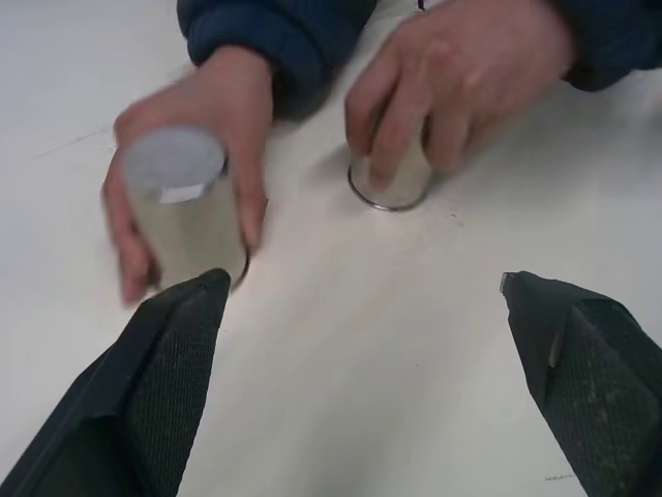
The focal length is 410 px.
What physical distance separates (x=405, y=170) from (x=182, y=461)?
0.217 meters

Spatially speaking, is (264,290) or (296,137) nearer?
(264,290)

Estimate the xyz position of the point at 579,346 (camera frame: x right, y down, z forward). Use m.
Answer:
(0.043, 0.017, 0.070)

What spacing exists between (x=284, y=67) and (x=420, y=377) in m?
0.217

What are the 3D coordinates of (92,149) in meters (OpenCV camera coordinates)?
(-0.171, -0.072, 0.290)

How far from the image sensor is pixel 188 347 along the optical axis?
0.255ft

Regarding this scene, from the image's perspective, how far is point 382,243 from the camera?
0.885 feet

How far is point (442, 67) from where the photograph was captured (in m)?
0.201

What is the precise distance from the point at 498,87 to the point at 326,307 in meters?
0.150

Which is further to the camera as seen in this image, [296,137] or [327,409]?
[296,137]

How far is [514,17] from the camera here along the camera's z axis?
0.204 metres

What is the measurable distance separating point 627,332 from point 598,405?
13 mm

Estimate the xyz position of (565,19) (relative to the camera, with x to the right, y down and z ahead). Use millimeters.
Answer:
(120, -119, 206)

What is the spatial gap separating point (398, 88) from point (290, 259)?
11.8cm

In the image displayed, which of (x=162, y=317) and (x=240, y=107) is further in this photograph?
(x=240, y=107)

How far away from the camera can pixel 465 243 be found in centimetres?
27.6

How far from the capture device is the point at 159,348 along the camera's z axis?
0.066 m

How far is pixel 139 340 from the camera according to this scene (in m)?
0.067

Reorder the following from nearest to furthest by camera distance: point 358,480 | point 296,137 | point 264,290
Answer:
point 358,480 → point 264,290 → point 296,137

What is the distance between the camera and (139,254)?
217mm

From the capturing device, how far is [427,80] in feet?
0.679

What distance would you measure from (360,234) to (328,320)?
6.7cm

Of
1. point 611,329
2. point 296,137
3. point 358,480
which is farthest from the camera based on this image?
point 296,137
